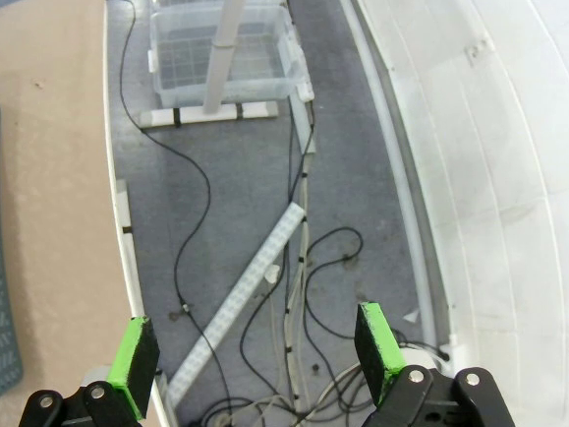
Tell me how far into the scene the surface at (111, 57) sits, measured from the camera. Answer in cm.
approximately 120.6 cm
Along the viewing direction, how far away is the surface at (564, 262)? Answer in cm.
approximately 76.6 cm
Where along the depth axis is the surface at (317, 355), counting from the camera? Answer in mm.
approximately 1189 mm
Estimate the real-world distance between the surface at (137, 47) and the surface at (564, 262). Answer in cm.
approximately 163.9 cm
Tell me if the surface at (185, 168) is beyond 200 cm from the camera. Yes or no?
no
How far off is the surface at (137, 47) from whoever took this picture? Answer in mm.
approximately 1240 mm
